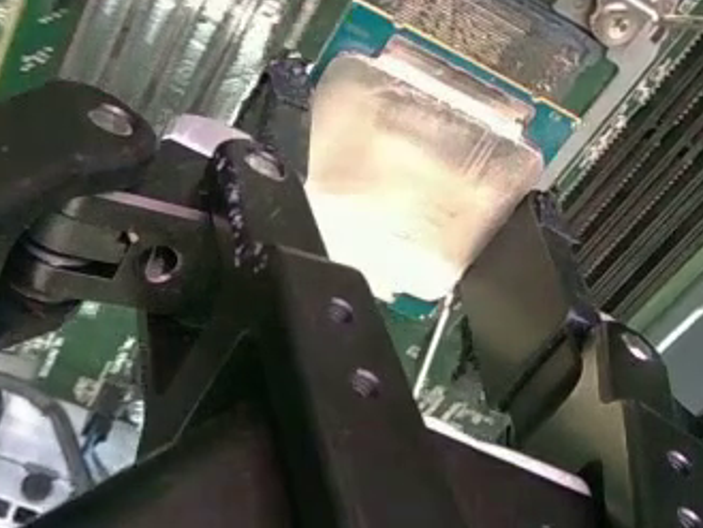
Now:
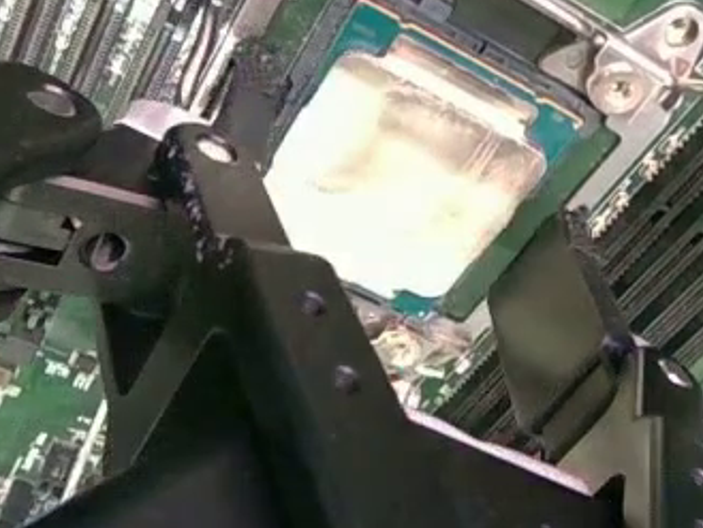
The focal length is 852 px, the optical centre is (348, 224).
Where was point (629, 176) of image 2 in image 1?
[626, 101]
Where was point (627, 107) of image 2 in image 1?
[623, 40]
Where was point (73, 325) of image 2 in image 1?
hidden
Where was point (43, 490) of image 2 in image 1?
[129, 392]
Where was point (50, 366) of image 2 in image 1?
hidden
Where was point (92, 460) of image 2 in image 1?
hidden
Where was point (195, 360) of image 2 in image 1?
on the gripper
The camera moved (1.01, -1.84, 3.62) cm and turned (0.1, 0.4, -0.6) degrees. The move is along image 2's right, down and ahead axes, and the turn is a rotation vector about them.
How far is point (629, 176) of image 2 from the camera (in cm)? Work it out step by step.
Match in image 1: (626, 101)
Lens distortion: small
Corrected for the turn = (626, 101) rotated by (-0.1, -0.4, 0.6) degrees = (621, 106)
Disparity in y = 106 - 176 = -70 px
Pixels from centre = 106 - 224 = -118 px
Depth = (focal length * move down - pixels from centre * move ahead) / disparity = (852 * (-1.84) - (-118) * 3.62) / (-70) = (-1567.68 - (-427.16)) / (-70) = -1140.52 / (-70) = 16.3 cm
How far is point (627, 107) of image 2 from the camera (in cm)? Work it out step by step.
Match in image 1: (623, 40)
Lens distortion: small
Corrected for the turn = (623, 40) rotated by (-0.1, -0.4, 0.6) degrees = (618, 45)
Disparity in y = 45 - 107 = -62 px
Pixels from centre = 45 - 224 = -179 px
Depth = (focal length * move down - pixels from centre * move ahead) / disparity = (852 * (-1.84) - (-179) * 3.62) / (-62) = (-1567.68 - (-647.98)) / (-62) = -919.7 / (-62) = 14.8 cm
